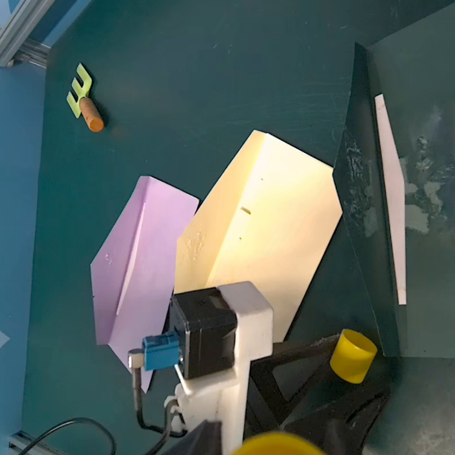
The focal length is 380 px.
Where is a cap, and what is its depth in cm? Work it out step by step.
Location: (353, 356)
Opposite edges: (342, 378), (362, 335)
Size in pixels = √((362 − 342)² + (378 − 335)²) = 47 px
Real size ≈ 3.2 cm
Depth = focal length × real size ÷ size in pixels = 380 × 3.2 ÷ 47 = 25.9 cm
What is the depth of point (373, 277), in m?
0.266
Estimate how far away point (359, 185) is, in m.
0.268
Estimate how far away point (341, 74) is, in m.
0.325
